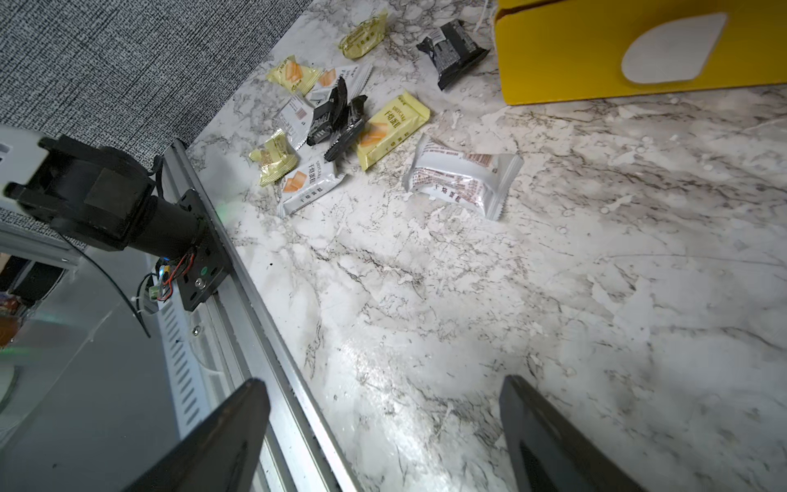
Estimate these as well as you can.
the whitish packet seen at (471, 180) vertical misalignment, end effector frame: 31mm up.
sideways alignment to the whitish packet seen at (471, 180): 66mm to the right.
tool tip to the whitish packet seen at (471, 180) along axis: 145mm.
